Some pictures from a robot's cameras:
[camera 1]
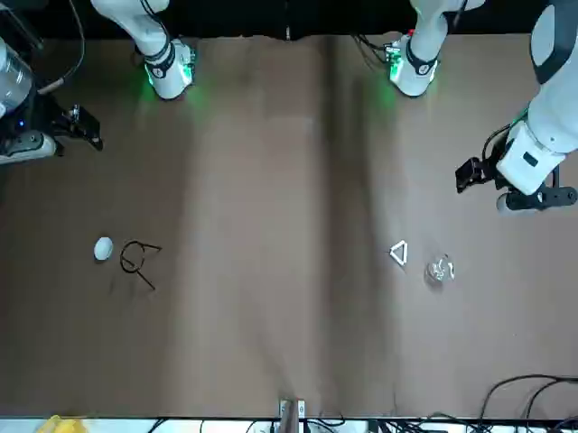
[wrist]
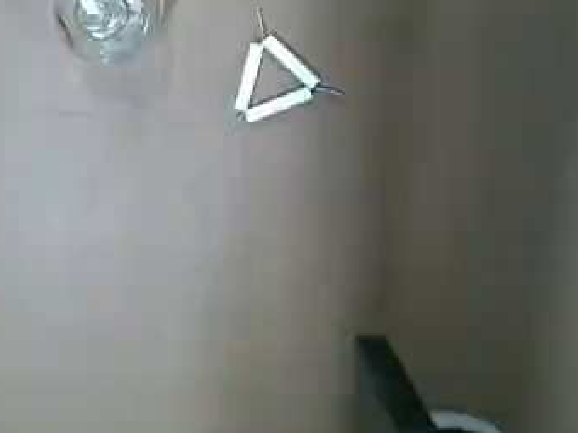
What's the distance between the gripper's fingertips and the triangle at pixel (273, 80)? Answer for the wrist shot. 40.5 cm
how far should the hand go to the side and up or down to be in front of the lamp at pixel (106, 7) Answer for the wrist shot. Left by 7.3 cm, then up by 10.2 cm
